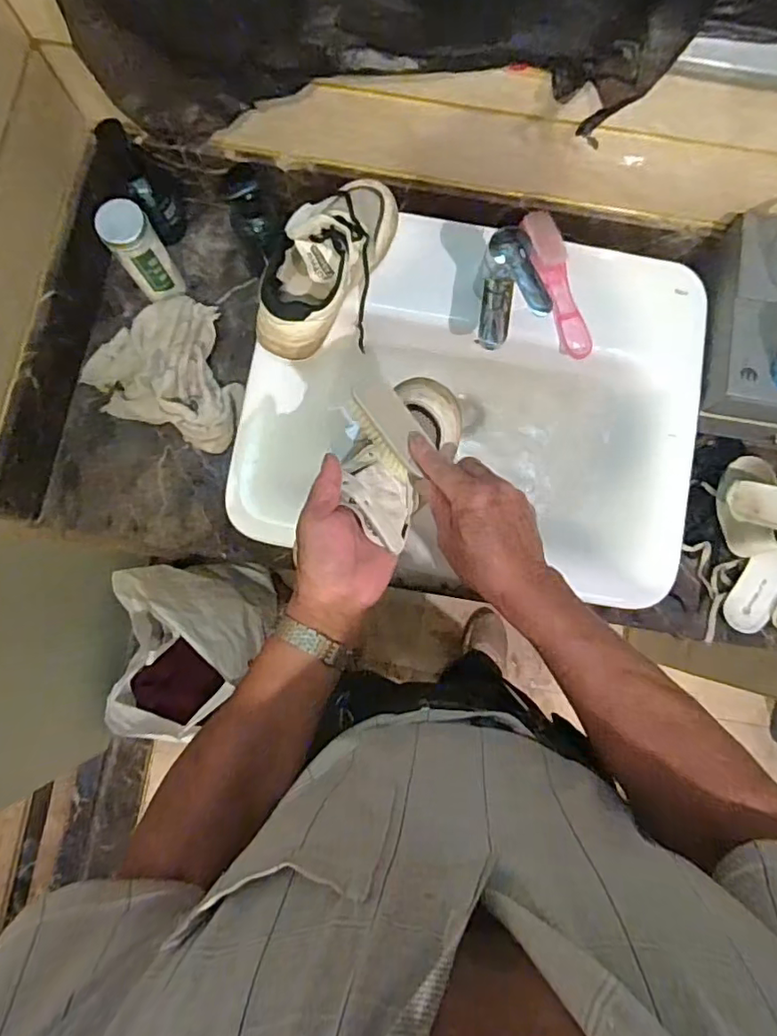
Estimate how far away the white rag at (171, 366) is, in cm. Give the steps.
Opposite edges: (82, 367), (235, 429)
Physical span ≈ 22.6 cm
Apparent span = √((235 − 82)² + (429 − 367)²) = 165 px
Focal length ≈ 570 px
Depth = focal length × physical span / apparent span = 570 × 22.6 / 165 = 78.1 cm
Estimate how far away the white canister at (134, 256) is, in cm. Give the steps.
Opposite edges: (107, 201), (166, 299)
Physical span ≈ 15.0 cm
Apparent span = √((166 − 107)² + (299 − 201)²) = 114 px
Depth = focal length × physical span / apparent span = 570 × 15.0 / 114 = 75.0 cm
